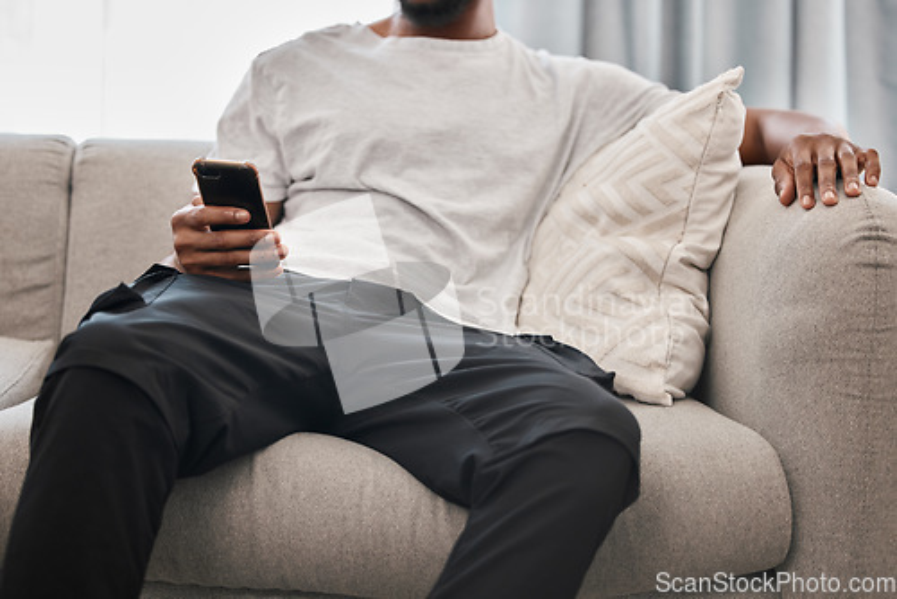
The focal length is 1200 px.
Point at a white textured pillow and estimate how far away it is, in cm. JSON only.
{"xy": [643, 244], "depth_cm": 161.5}
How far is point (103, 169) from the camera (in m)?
1.934
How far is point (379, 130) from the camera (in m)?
1.661
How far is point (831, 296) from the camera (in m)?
1.387
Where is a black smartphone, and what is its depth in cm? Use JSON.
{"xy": [232, 190], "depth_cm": 144.3}
